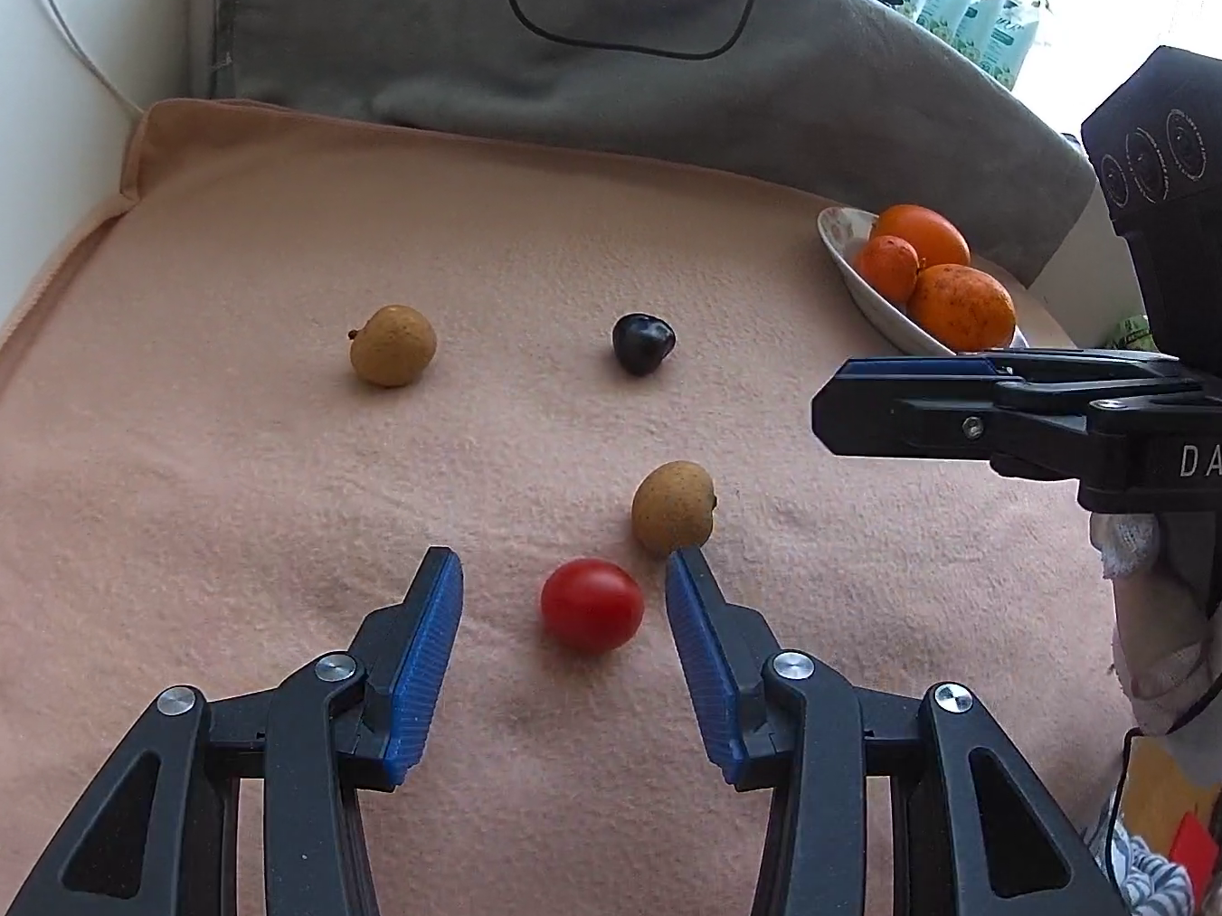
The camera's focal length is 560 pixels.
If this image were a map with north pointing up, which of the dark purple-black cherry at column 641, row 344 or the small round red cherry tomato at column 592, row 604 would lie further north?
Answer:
the dark purple-black cherry
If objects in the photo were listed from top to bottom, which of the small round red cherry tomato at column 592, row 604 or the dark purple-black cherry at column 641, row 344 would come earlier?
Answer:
the dark purple-black cherry
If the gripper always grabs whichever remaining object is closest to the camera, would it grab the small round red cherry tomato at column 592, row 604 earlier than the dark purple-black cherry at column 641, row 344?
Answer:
yes
